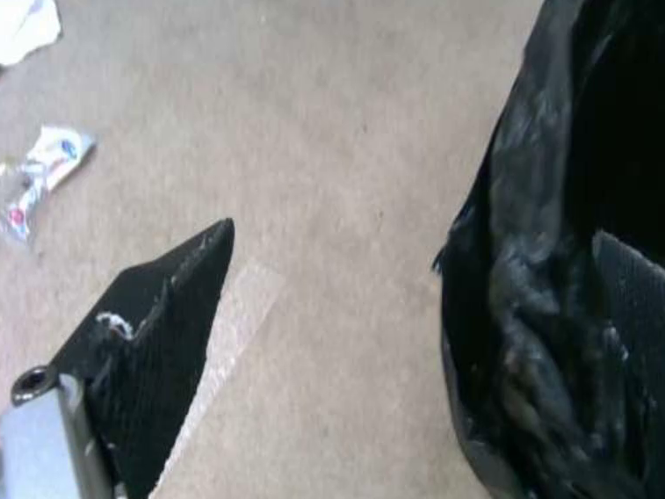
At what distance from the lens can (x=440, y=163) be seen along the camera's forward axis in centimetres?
44.3

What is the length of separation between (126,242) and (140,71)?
19.3 cm

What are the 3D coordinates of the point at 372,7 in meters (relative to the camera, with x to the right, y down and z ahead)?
(0.051, -0.232, 0.548)

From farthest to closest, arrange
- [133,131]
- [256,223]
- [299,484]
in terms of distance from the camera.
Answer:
[133,131]
[256,223]
[299,484]

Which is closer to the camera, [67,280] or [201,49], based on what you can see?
[67,280]

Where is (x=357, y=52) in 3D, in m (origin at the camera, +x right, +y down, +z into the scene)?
(0.031, -0.180, 0.523)

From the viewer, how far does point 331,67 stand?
0.52 metres

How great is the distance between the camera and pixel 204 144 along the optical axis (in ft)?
1.65

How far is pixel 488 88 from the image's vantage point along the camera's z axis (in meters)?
0.47

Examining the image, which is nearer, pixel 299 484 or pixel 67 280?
pixel 299 484

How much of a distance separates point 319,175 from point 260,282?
10.7cm

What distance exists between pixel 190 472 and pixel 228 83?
13.18 inches

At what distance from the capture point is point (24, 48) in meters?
0.60

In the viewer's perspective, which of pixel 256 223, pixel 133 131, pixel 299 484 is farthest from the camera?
pixel 133 131

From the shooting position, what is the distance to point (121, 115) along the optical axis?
53.7 cm

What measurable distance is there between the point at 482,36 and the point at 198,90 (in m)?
0.35

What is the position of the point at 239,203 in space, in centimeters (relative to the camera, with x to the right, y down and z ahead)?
(-9.8, -3.6, 46.4)

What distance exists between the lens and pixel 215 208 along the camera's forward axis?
1.536 ft

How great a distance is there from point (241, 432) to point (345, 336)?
108 millimetres

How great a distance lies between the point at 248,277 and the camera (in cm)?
42.7

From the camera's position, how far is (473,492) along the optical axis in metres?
0.33

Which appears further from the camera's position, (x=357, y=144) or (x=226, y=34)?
(x=226, y=34)
